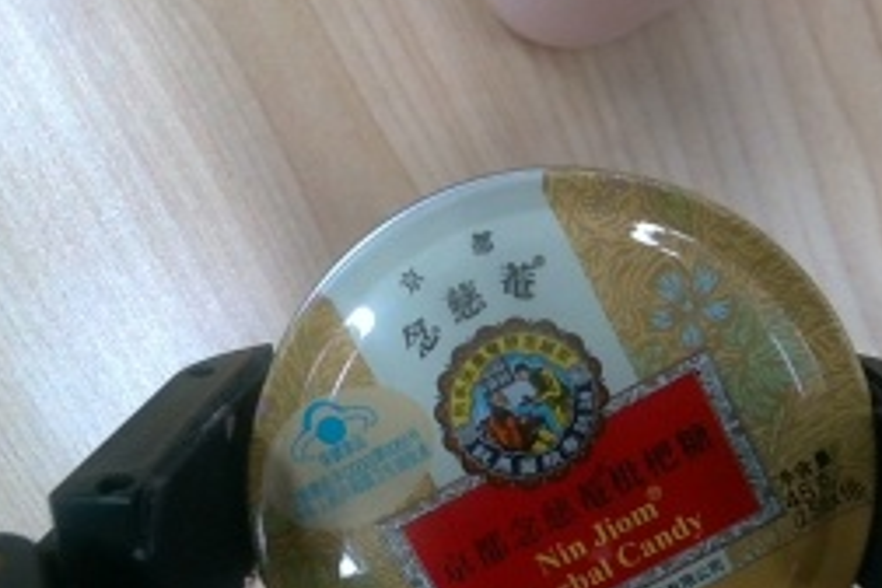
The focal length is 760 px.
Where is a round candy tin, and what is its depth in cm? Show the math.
Pixel: (561, 449)
Opposite edges: (253, 474), (873, 474)
Size in the image = 873 - 253 = 620 px
Real size ≈ 6.5 cm
Distance = focal length × real size / size in the image = 760 × 6.5 / 620 = 8.0 cm
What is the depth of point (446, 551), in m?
0.078
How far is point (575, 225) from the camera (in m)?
0.074
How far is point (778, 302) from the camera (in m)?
0.076
